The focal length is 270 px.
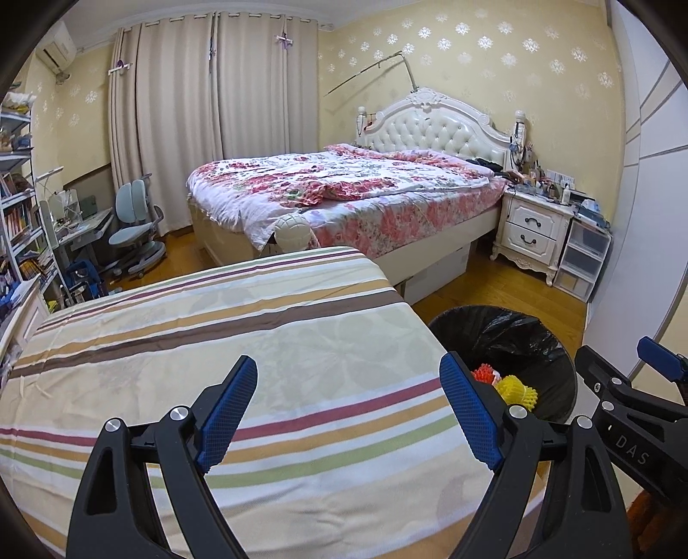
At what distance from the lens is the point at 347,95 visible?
263.3cm

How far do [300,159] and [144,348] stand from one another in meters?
2.123

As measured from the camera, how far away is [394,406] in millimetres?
206

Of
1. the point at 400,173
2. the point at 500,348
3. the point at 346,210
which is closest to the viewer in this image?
the point at 500,348

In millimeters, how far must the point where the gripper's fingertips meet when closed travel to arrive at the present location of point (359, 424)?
97

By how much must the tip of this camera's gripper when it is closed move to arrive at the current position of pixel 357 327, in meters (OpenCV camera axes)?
(0.012, 0.008, 0.162)

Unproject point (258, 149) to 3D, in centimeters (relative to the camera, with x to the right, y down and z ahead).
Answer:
(-100.3, -156.8, 254.6)

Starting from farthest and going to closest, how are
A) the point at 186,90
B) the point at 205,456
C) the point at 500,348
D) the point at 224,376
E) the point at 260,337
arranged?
the point at 186,90 → the point at 500,348 → the point at 260,337 → the point at 224,376 → the point at 205,456

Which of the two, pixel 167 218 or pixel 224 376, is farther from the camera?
pixel 167 218

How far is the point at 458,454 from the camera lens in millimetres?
163

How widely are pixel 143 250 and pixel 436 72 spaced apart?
10.480 ft

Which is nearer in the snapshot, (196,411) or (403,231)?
(196,411)

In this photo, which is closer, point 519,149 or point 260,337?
point 260,337

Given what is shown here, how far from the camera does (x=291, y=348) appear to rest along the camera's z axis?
0.265m

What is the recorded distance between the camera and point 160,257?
188.5 centimetres

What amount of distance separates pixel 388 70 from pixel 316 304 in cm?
298.3

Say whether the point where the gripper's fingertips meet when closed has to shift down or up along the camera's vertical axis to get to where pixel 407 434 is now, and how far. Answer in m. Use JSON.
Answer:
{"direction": "down", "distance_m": 0.080}

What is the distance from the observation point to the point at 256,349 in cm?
26.3

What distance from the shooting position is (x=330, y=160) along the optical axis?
1921mm

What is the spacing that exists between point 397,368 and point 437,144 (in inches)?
94.37

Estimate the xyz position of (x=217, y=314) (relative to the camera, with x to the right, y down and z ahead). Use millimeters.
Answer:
(-168, 33, 311)

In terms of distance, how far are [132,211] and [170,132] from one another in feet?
2.893

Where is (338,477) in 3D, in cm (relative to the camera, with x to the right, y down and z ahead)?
(-0.7, 13.4, 15.3)

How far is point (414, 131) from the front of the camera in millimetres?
2163

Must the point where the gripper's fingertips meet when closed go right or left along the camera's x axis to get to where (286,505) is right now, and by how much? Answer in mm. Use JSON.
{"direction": "left", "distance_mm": 42}

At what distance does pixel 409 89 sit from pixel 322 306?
107.91 inches

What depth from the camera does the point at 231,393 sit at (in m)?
0.084
